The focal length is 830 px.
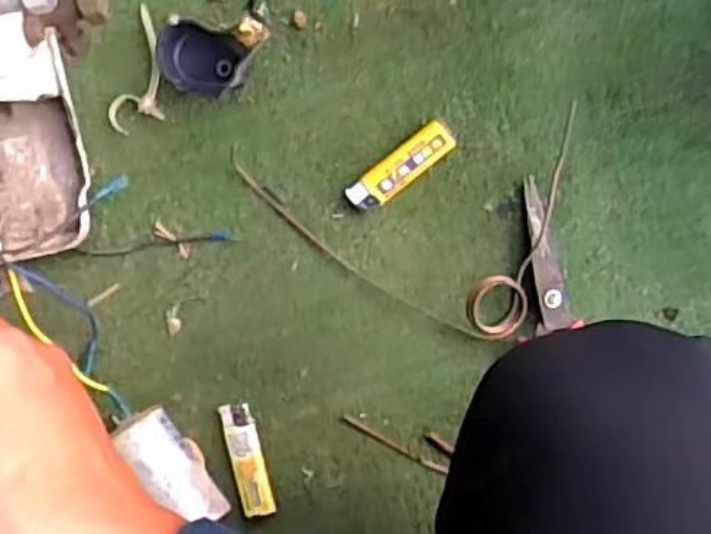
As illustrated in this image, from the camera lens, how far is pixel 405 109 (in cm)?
57.7

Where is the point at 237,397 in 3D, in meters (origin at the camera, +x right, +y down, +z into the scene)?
(-0.086, 0.095, 0.606)

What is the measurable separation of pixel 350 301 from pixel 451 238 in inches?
3.35

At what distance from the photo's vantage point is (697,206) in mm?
583

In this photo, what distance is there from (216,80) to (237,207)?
0.09 meters

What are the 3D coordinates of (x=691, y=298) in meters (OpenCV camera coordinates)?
(0.244, 0.023, 0.601)

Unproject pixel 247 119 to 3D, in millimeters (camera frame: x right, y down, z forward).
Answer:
(-77, -105, 590)

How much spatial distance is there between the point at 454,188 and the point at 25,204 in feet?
0.99

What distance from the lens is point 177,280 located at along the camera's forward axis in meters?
0.61

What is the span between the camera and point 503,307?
1.944ft

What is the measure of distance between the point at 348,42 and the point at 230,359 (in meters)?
0.24

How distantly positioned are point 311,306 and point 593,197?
0.698ft

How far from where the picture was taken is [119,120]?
59.9 cm

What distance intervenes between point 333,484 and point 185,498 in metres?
0.10

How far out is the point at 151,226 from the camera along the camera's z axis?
1.995ft

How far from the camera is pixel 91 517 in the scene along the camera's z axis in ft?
0.88

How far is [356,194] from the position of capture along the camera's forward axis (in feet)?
1.91

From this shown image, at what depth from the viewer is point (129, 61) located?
590 mm
